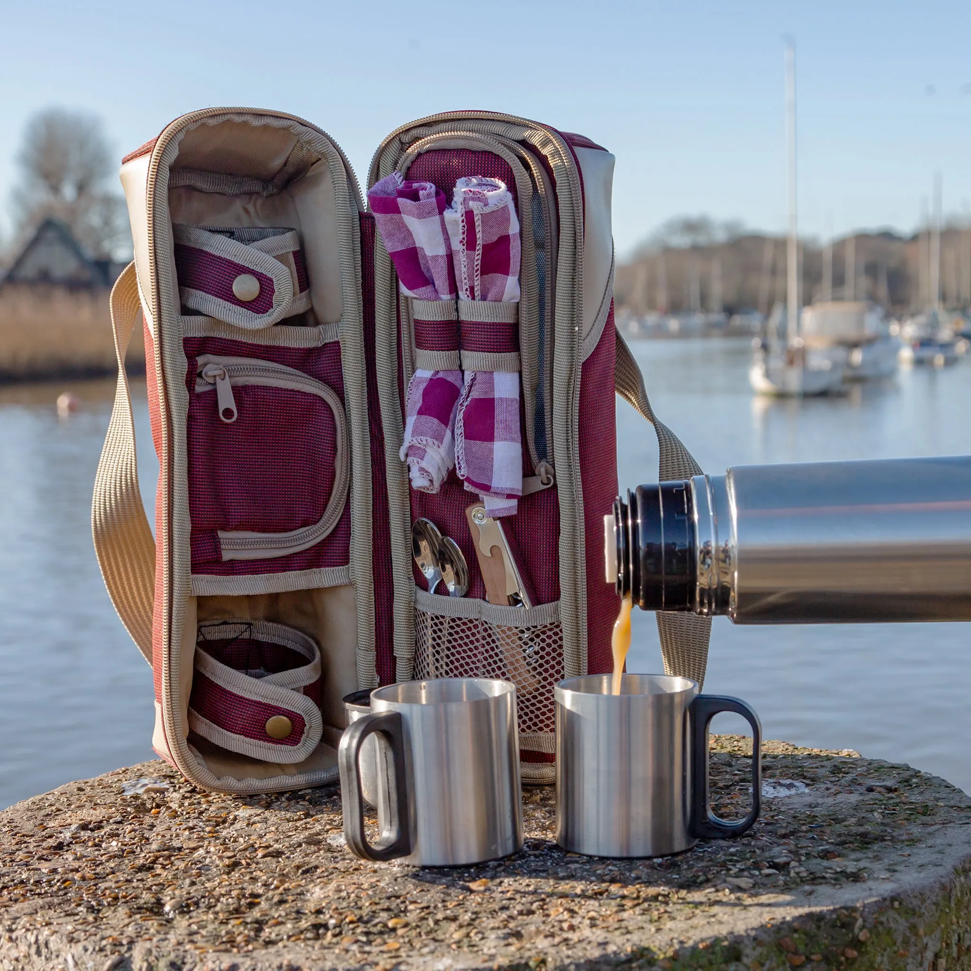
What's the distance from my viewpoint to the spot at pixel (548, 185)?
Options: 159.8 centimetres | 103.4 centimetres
103.4 centimetres

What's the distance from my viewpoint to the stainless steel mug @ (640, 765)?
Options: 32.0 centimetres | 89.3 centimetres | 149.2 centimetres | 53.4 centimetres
89.3 centimetres

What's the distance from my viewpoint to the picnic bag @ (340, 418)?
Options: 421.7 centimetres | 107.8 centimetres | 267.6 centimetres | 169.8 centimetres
107.8 centimetres

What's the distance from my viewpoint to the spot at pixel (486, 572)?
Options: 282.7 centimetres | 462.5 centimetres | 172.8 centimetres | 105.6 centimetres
105.6 centimetres

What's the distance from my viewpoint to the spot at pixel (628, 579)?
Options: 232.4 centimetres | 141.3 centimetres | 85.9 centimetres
85.9 centimetres

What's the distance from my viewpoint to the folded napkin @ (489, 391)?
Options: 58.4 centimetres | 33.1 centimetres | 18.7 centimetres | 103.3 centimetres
103.3 centimetres

